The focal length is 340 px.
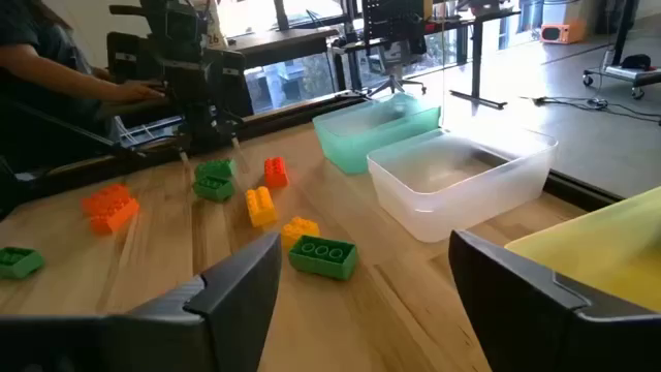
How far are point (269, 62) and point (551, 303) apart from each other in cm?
114.1

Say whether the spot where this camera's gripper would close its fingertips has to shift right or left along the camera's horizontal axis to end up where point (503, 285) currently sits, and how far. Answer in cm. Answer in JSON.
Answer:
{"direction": "right", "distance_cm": 2.8}

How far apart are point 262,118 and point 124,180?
12.56 inches

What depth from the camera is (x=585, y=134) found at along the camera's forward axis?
239.2 centimetres

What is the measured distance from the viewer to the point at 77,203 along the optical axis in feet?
1.914

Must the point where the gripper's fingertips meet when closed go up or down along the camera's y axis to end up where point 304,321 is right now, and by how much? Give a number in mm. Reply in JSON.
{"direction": "down", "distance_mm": 99}

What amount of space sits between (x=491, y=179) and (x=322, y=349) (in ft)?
0.745

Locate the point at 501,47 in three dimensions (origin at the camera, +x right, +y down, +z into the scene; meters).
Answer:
(2.305, -1.968, 4.668)

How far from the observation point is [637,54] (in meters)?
2.981

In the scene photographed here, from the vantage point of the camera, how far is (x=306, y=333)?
281 mm

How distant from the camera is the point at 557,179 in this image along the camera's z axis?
0.386 meters

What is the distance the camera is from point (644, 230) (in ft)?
0.926

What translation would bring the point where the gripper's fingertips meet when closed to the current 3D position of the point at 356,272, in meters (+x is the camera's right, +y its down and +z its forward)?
(0.009, 0.066, 0.225)

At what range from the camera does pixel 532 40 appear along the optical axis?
4.844 meters

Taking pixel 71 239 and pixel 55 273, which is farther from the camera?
pixel 71 239

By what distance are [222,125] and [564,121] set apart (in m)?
2.827

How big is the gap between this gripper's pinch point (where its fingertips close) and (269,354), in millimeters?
207

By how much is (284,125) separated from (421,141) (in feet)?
1.298

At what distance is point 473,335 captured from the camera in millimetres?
257

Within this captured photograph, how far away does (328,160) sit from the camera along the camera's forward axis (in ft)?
1.895

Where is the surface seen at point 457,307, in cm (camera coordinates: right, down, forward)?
(10.1, 10.1, 28.1)

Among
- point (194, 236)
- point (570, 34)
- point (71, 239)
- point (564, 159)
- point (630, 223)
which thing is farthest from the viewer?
point (570, 34)

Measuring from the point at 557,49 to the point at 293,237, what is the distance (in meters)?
5.494

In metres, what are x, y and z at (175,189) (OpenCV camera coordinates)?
(-0.278, 0.004, 0.572)

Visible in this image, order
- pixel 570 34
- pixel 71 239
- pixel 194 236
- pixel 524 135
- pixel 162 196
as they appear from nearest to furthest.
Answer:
pixel 524 135
pixel 194 236
pixel 71 239
pixel 162 196
pixel 570 34

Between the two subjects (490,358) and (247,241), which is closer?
(490,358)
